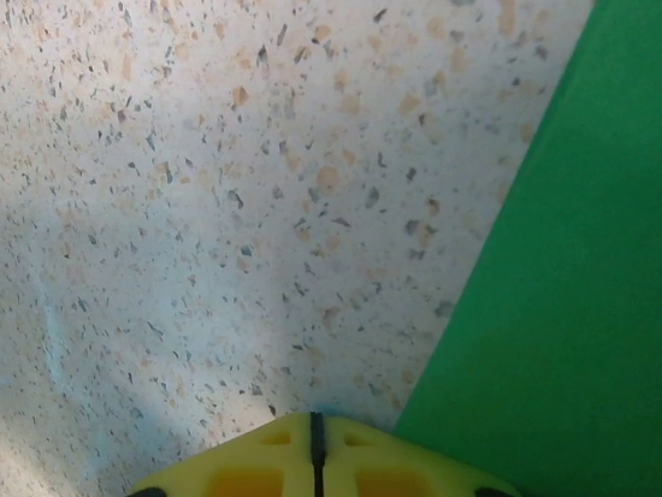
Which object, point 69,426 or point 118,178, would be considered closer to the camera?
point 118,178

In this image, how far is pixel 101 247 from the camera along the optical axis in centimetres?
13.0

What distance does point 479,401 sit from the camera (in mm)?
70

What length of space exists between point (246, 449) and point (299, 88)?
59 mm

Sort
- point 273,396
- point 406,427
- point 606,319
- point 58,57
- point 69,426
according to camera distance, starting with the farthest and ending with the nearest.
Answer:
point 69,426 → point 58,57 → point 273,396 → point 406,427 → point 606,319

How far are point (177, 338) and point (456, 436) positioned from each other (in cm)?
7.3

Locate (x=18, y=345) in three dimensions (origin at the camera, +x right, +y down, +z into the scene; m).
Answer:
(-0.132, 0.041, 0.192)

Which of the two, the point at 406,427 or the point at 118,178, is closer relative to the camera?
the point at 406,427

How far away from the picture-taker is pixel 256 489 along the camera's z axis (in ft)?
0.228

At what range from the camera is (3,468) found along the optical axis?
25.5 centimetres

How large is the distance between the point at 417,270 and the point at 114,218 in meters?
0.087

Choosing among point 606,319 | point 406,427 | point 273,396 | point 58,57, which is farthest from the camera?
point 58,57

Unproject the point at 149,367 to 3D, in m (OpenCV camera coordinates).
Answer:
(-0.051, 0.033, 0.129)

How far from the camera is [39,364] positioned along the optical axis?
0.596 ft

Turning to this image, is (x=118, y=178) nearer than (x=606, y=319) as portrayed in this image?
No

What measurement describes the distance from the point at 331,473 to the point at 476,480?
0.020 meters

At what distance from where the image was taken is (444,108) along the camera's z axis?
2.58 inches

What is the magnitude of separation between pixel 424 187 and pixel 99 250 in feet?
0.333

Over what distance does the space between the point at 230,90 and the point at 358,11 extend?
0.097 feet

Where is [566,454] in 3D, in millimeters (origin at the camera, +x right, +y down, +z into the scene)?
(32, 28, 64)

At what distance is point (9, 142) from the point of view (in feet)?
0.500

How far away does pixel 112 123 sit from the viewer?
114mm

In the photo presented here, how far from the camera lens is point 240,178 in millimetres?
92
